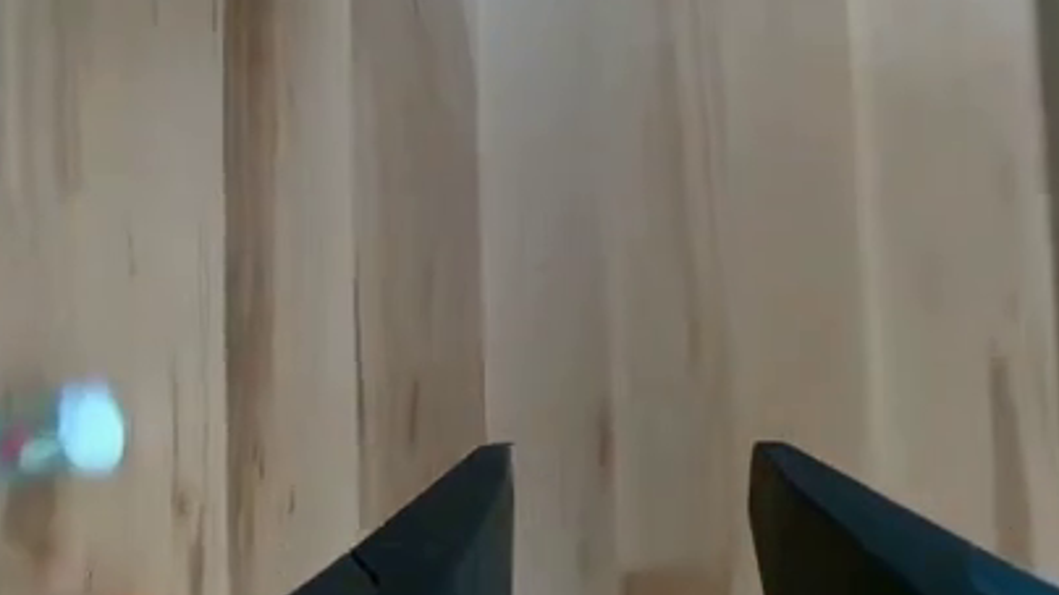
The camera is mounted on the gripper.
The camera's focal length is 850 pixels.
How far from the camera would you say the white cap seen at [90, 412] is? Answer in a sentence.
It's about 0.266 m away.

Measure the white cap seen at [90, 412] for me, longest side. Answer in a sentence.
It's about 0.030 m long.

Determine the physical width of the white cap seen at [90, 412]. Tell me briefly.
Something like 0.021 m.

